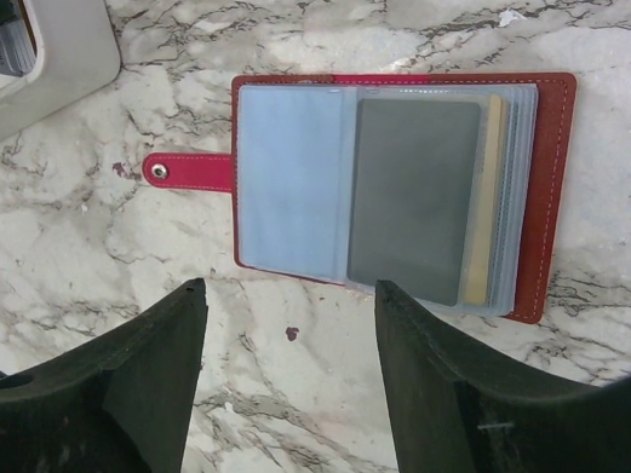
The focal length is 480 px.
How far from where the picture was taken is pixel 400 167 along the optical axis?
8.04 inches

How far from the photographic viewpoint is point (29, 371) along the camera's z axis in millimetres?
81

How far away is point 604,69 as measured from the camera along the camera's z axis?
0.18m

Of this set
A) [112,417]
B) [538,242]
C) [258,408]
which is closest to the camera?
[112,417]

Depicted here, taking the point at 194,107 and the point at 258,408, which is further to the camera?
the point at 258,408

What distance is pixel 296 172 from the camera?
0.23 metres

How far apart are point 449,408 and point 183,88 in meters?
0.24

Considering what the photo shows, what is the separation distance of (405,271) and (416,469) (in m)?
0.12

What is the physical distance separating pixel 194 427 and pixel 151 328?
25.0 centimetres

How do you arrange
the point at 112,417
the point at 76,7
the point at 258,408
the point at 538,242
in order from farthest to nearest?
the point at 258,408
the point at 76,7
the point at 538,242
the point at 112,417

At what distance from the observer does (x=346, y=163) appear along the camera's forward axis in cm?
21.8

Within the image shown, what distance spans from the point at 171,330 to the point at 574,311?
172 millimetres

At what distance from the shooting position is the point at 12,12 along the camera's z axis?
0.21 m

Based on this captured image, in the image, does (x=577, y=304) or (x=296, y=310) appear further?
(x=296, y=310)

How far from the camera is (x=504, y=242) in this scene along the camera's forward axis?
19.4cm

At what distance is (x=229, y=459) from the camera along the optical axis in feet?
1.03

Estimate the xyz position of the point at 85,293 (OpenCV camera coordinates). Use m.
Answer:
(-0.167, 0.041, 0.342)

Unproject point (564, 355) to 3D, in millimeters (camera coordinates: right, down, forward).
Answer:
(109, 52, 209)

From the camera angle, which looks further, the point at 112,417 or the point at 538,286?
the point at 538,286

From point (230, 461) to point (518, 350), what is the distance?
202mm

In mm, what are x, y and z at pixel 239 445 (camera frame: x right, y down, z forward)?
(-49, 135, 307)

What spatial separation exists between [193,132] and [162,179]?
3.3 centimetres

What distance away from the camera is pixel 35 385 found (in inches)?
2.78
